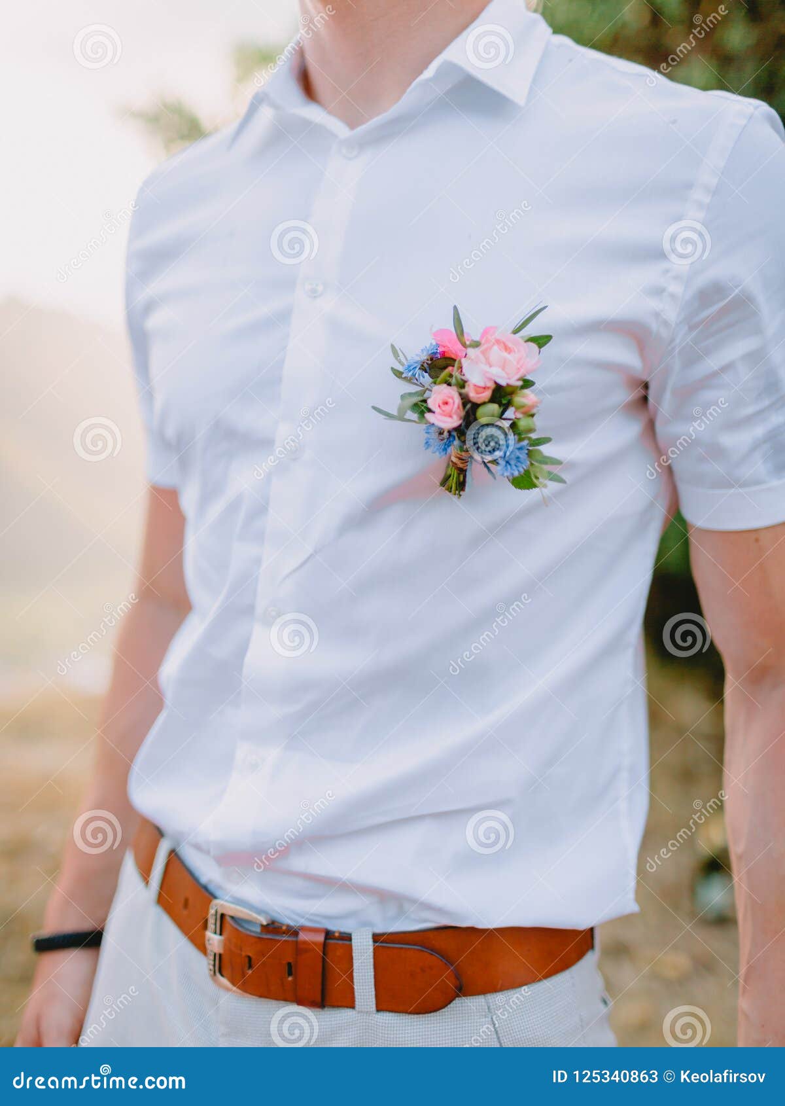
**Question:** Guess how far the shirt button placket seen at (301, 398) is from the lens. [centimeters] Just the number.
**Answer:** 90.5

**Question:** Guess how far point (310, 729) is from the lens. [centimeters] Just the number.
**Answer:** 90.3

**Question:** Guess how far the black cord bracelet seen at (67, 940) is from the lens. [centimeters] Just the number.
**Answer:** 107.7

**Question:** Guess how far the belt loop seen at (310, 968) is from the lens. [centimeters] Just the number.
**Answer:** 88.8

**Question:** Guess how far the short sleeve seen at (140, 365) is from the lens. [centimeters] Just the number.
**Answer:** 106.4

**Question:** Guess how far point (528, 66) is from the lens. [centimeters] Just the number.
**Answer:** 90.0

